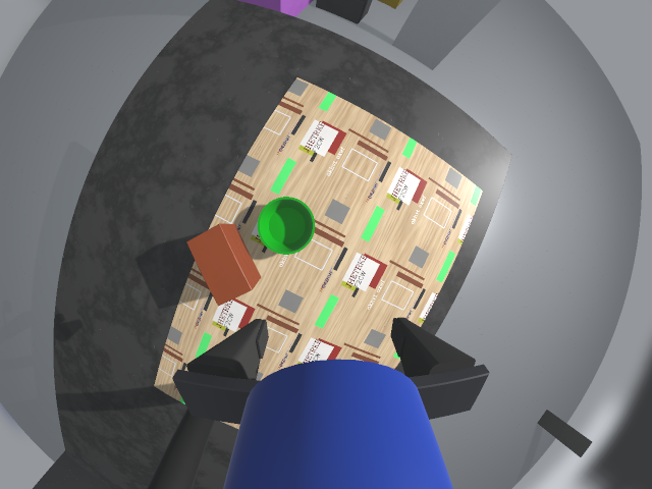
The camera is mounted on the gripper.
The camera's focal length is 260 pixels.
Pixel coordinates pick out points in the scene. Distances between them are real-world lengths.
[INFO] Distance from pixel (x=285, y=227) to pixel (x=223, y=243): 0.114 meters
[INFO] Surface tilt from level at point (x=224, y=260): 0°
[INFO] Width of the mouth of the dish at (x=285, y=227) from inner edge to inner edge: 0.077 meters
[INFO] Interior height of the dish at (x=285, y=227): 0.027 meters
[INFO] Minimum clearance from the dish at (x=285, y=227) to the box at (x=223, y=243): 0.030 meters
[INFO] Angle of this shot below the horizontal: 83°
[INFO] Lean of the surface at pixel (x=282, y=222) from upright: 90°
